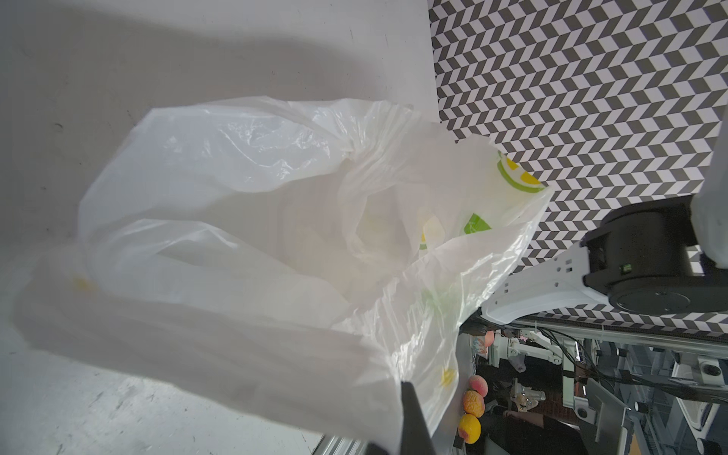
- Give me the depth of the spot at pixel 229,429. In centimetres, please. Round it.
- 20 cm
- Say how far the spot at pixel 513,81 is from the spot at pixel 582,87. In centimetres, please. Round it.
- 13 cm
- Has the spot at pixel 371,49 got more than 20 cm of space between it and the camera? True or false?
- true
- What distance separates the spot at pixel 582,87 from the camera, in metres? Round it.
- 0.50 m
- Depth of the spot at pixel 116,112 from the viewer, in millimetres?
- 139 mm
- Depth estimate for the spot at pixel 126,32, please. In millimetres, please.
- 145 mm
